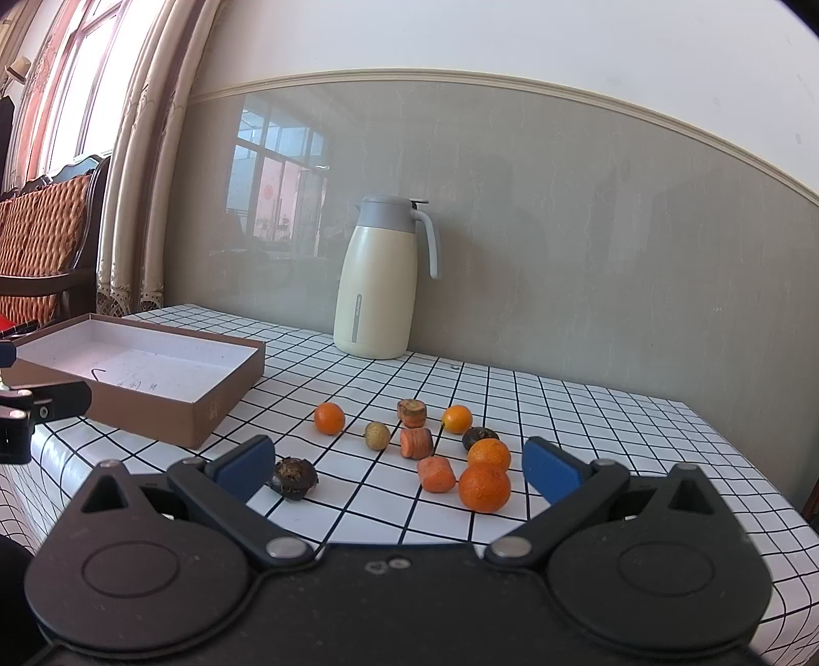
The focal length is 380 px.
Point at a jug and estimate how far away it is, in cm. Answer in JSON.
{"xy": [378, 287], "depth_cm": 61.9}
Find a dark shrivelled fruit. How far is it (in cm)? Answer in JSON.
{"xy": [293, 478], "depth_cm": 27.1}
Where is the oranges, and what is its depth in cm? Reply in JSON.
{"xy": [484, 487], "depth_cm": 28.1}
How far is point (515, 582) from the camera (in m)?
0.05
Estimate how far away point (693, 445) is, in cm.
43.6
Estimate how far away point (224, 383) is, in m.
0.36
